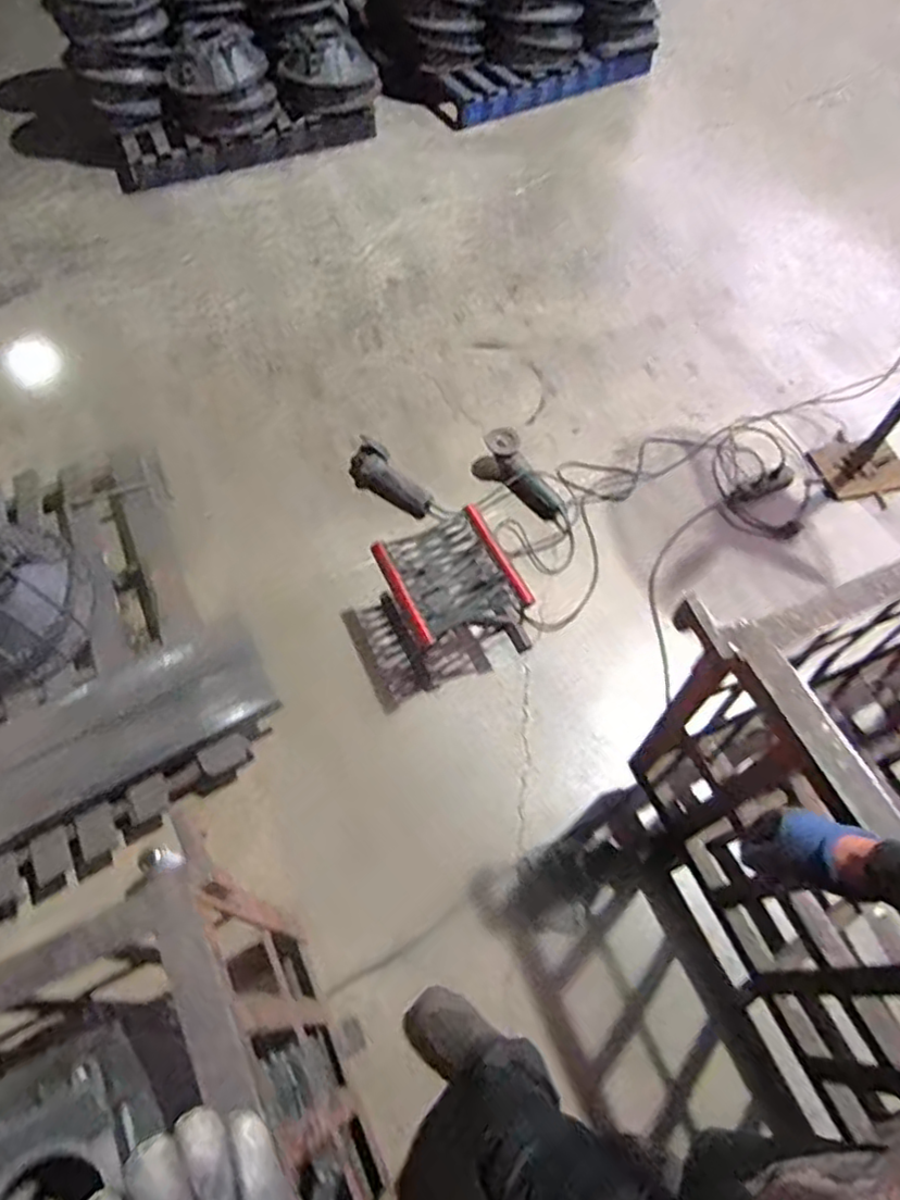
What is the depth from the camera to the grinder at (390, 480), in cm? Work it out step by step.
Edges: (351, 458), (434, 503)
Real size parallel to the image plane ≈ 26.4 cm
Apparent size = √((434 − 351)² + (503 − 458)²) = 94 px
Focal length ≈ 700 px
Depth = focal length × real size / apparent size = 700 × 26.4 / 94 = 196.6 cm
